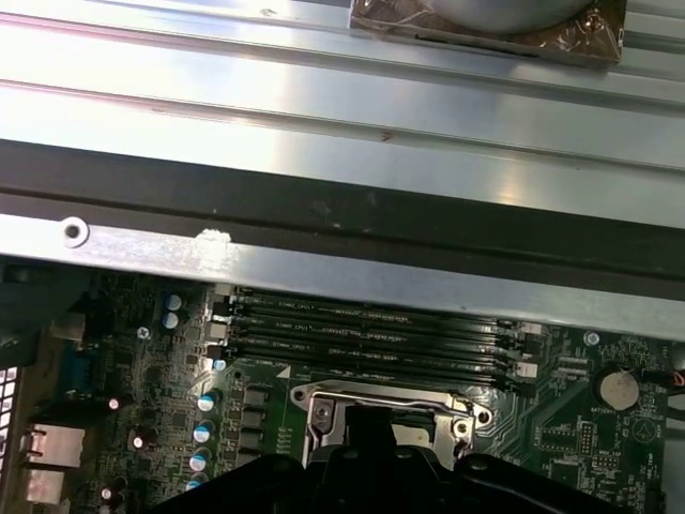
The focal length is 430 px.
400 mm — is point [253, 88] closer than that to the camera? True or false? True
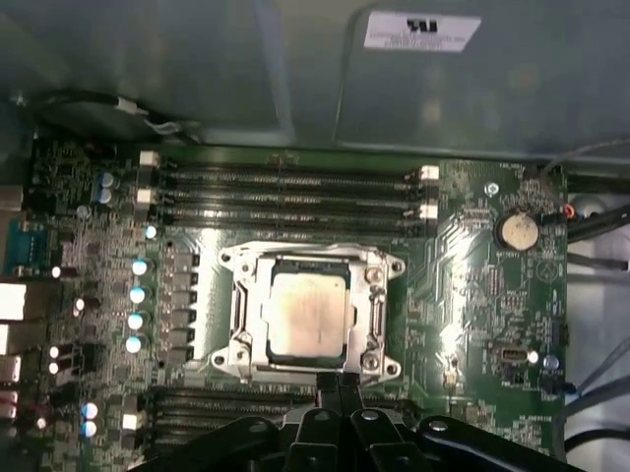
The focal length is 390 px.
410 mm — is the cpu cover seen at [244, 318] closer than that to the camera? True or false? True
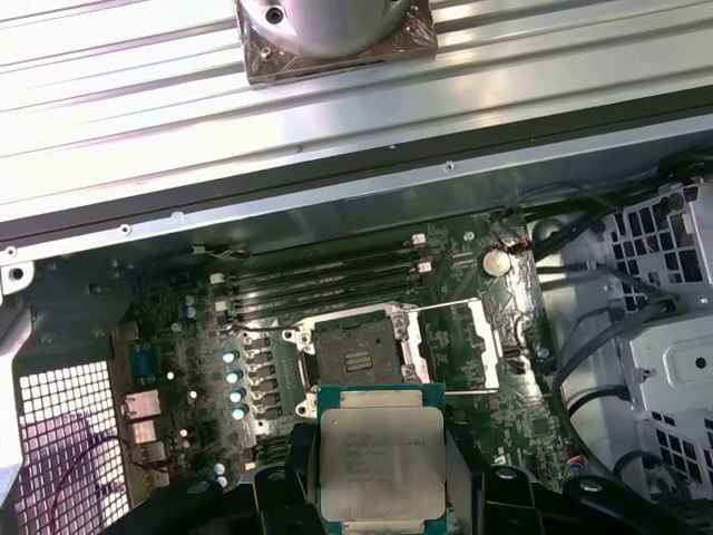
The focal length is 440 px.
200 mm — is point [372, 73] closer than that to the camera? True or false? False
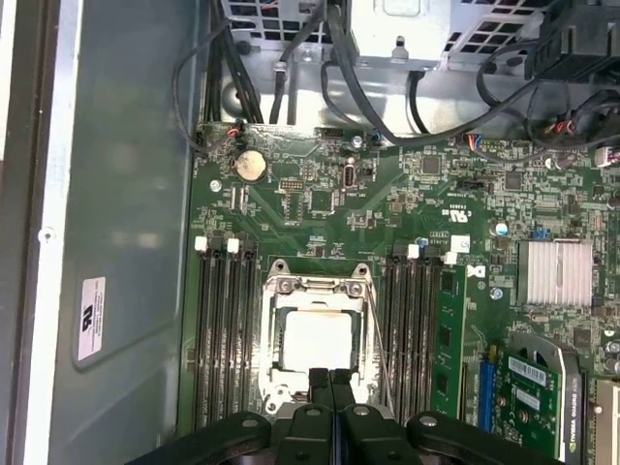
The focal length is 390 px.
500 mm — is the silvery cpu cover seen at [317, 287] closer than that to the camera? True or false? True
